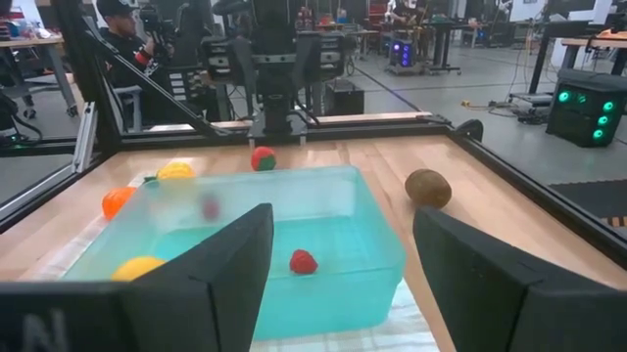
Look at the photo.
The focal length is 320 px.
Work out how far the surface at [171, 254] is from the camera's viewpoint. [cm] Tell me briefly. 35.5 cm, roughly.
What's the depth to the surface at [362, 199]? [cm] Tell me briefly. 35.4 cm, roughly.
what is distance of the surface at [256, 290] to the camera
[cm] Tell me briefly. Looks like 8.7 cm.
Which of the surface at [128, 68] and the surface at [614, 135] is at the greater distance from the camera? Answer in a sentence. I think the surface at [614, 135].
